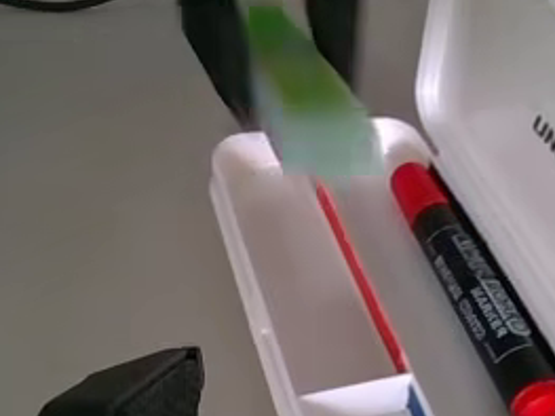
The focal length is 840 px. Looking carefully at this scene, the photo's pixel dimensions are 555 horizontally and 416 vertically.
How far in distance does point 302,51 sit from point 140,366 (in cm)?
17.6

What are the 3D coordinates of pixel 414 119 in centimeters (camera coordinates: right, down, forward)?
(6.2, -3.9, 37.5)

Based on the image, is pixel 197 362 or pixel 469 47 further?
pixel 469 47

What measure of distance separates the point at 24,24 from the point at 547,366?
1.056 ft

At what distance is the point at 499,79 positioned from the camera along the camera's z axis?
11.41 inches

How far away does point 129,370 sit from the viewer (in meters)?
0.089

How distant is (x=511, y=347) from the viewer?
0.831 feet

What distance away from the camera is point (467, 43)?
1.017 feet

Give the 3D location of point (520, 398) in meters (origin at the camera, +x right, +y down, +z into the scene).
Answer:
(0.074, 0.058, 0.242)

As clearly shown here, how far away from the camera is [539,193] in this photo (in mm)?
274

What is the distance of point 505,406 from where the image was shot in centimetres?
25.4

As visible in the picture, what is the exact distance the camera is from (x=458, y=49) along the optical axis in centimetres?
31.6

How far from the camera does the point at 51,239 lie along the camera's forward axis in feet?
1.053

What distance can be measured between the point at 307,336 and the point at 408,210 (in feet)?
0.227

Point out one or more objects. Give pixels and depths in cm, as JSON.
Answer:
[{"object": "red marker", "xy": [477, 296], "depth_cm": 27.1}]

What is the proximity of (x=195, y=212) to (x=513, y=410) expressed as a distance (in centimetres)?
14.8

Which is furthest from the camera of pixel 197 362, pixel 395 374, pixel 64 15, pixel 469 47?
pixel 64 15

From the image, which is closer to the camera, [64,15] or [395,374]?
[395,374]
